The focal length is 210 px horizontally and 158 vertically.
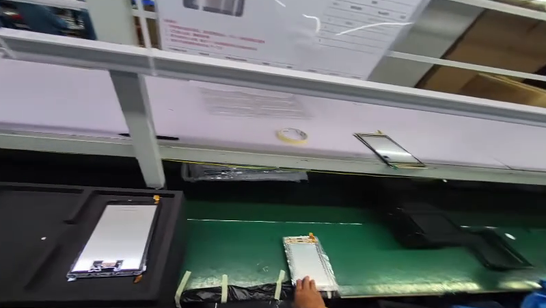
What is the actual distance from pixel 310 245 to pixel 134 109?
0.81m

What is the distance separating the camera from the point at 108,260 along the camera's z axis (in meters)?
1.10

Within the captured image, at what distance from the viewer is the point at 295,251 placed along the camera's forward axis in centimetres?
73.6

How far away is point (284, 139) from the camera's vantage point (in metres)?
0.64

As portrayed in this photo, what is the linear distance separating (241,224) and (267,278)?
0.877 feet

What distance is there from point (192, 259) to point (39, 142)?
62.2 centimetres

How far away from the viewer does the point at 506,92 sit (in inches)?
88.42

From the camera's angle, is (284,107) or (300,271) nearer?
(300,271)

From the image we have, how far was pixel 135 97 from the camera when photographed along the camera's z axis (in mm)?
338

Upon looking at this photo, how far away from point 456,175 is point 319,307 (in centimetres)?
64.2

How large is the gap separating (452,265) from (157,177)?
1.23 meters

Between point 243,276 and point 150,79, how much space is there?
871 mm

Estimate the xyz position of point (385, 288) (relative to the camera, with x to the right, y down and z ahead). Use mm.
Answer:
(399, 630, 733)

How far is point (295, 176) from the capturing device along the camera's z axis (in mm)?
1048

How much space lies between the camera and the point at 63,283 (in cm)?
28.5

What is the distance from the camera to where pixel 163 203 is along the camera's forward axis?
0.47 m

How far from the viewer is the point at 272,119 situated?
31.22 inches

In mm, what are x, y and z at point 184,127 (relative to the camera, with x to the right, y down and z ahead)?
(-269, -105, 635)

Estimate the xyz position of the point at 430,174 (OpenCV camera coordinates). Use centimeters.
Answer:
(45.3, 8.4, 68.4)
